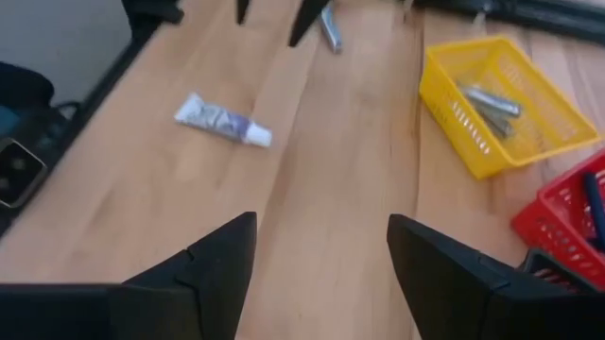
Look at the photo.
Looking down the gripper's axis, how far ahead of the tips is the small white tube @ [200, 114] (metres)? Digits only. 0.212
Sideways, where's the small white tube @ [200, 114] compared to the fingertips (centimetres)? left 11.1
